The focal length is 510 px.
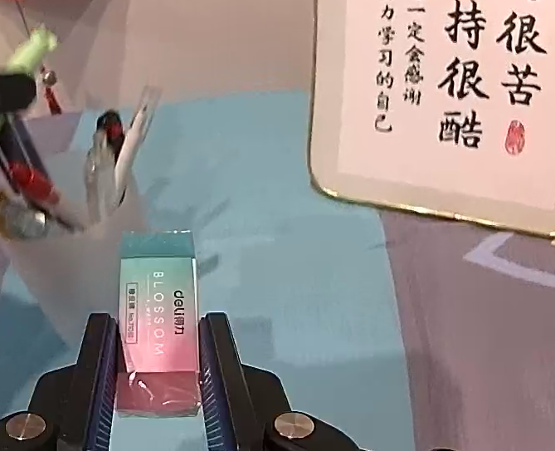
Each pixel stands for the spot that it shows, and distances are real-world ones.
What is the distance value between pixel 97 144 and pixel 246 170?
194 mm

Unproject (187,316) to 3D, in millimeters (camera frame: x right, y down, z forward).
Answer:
(-21, 22, 120)

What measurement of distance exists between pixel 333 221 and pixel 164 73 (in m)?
0.432

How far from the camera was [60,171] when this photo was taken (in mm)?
249

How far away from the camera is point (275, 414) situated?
89mm

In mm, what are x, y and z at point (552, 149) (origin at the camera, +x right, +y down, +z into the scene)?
(174, -43, 285)

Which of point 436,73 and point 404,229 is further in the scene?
point 404,229

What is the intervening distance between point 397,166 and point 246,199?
0.349ft

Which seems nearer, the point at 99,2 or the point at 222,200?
the point at 222,200

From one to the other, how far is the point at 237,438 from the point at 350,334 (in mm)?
197

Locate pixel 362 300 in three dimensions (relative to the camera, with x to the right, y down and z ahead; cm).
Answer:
(4.9, 4.2, 28.6)

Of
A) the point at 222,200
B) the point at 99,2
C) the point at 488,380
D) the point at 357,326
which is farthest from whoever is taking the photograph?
the point at 99,2

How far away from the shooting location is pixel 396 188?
0.328m

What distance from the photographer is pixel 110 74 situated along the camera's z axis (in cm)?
66.5

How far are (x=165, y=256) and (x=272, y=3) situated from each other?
0.542m

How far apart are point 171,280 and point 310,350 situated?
15.6cm

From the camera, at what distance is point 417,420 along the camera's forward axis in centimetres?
23.2

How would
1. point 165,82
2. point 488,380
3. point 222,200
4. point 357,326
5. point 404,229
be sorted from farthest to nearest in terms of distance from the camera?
point 165,82 → point 222,200 → point 404,229 → point 357,326 → point 488,380

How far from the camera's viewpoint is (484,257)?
0.977 feet

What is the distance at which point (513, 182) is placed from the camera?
0.983 feet

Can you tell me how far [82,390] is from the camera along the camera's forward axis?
87 millimetres

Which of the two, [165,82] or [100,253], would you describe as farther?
[165,82]

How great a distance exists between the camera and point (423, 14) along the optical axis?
28.7 cm
